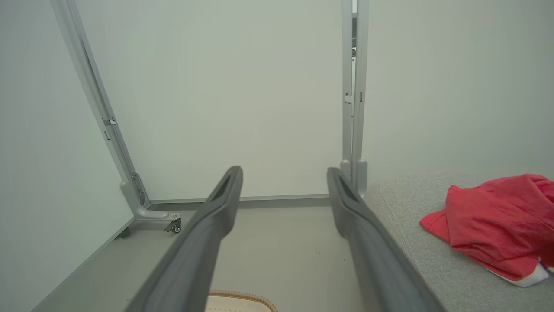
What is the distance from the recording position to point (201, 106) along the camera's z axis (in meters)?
0.839

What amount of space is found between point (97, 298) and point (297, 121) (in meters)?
0.915

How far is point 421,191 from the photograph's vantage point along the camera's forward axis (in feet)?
1.355

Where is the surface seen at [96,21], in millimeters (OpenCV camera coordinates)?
(-676, -500, 754)

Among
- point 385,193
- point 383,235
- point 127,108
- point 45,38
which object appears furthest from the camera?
point 127,108

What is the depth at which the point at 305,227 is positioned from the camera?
2.801 feet

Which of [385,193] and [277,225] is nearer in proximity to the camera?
[385,193]

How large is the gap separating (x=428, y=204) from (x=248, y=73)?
26.52 inches

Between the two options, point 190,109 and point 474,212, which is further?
point 190,109

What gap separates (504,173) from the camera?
0.413 metres

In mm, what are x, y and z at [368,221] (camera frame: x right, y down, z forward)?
(33, 24, 77)

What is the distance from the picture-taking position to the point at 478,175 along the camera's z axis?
428mm

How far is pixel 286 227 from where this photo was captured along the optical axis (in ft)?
2.845

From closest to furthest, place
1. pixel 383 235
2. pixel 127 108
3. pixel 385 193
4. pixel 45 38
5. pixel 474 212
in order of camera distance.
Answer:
pixel 383 235
pixel 474 212
pixel 385 193
pixel 45 38
pixel 127 108

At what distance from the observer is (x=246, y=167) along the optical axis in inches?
36.03

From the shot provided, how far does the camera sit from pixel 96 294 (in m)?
0.675

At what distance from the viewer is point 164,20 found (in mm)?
734

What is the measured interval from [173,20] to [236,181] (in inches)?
34.35

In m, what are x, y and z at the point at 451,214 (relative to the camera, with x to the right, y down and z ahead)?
(0.248, 0.084, 0.292)

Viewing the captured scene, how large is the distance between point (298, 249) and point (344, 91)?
0.591 metres

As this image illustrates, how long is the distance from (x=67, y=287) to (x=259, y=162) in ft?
2.697

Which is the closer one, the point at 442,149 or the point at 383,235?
the point at 383,235

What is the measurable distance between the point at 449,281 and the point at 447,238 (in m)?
0.062
